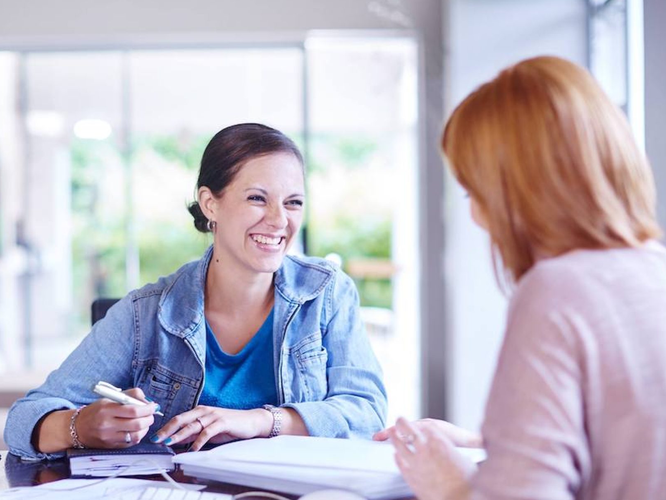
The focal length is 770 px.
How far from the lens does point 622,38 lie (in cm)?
354

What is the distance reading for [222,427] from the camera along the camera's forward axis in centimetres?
128

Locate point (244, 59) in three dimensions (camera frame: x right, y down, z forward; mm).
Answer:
(-522, -1122, 4502)

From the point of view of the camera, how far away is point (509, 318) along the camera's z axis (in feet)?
2.57

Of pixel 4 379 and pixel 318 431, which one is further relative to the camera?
pixel 4 379

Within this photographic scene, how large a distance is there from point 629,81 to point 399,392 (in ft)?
7.70

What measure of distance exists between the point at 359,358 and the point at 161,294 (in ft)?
1.37

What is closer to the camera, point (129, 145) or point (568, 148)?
point (568, 148)

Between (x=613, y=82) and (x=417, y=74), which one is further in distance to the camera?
(x=417, y=74)

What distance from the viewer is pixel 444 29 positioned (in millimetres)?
4116

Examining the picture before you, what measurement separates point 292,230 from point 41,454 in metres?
0.69

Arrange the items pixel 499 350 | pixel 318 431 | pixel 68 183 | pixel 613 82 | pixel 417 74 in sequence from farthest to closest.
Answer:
1. pixel 68 183
2. pixel 417 74
3. pixel 613 82
4. pixel 318 431
5. pixel 499 350

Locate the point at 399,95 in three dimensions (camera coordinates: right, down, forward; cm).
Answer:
(41, -96, 481)

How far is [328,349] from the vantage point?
5.16 ft

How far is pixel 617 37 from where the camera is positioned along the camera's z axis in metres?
3.60

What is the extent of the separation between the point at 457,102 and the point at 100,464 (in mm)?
3142

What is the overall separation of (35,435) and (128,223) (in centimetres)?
387

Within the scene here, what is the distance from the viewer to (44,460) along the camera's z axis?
1208 mm

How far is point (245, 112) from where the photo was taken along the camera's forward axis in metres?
4.79

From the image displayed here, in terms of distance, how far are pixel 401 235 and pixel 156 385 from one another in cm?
420

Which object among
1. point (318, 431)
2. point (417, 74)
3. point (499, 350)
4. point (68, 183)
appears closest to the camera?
point (499, 350)

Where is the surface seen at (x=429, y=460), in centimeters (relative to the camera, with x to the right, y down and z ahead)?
(11, 24, 89)

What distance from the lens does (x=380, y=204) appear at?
5540 mm
